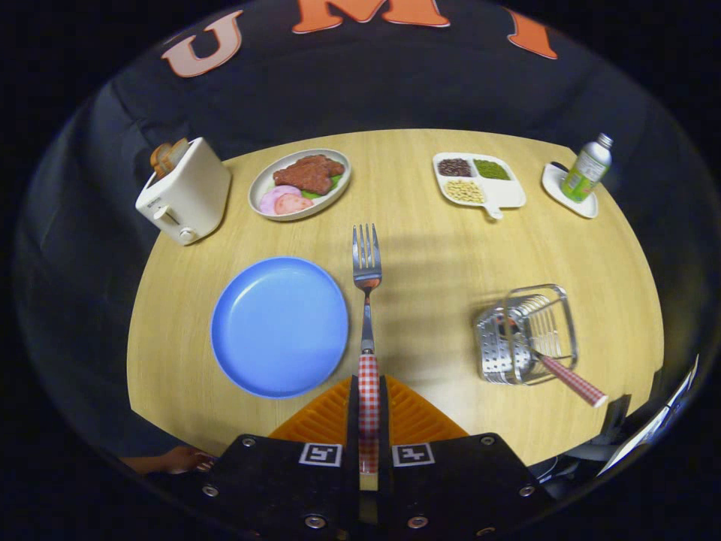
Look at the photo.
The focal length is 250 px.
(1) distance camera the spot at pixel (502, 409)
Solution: 0.215 m
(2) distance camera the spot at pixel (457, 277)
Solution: 0.309 m
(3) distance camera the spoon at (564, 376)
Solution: 0.126 m
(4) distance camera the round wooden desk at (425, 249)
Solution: 0.338 m
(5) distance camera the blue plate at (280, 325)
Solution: 0.310 m
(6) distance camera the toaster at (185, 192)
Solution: 0.320 m
